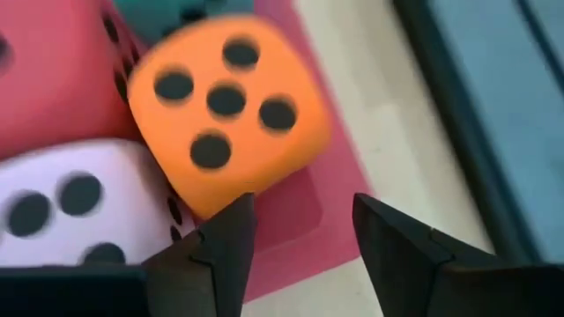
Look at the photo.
Prompt: Tell me if the orange die near (224, 105) would slide into a 3.9 centimeters opening without touching the sides. True or false?
Response: false

Prompt: What's the camera's distance to the pale pink die near (71, 202)? (in cm) Just the number.
Response: 11.0

Prompt: Checking: how far is the orange die near (224, 105) from my camera right now? (in cm) Just the number.
Response: 12.3

